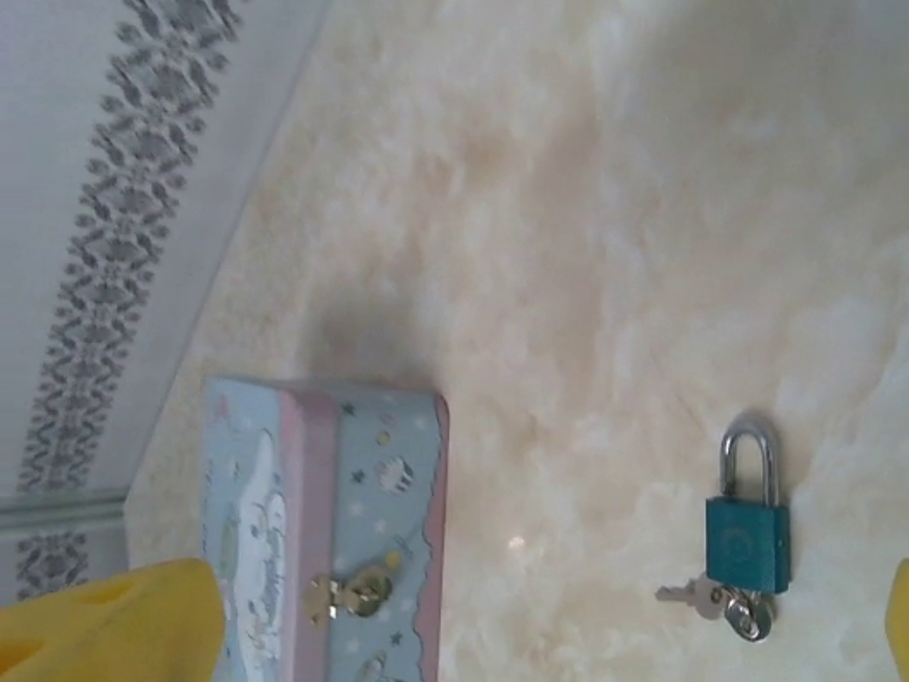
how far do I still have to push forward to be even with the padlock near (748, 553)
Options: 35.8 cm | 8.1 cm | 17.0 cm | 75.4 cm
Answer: 8.1 cm
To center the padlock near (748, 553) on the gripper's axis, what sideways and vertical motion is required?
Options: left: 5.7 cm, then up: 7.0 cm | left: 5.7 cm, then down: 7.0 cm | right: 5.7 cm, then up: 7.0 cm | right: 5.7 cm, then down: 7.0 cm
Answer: right: 5.7 cm, then down: 7.0 cm
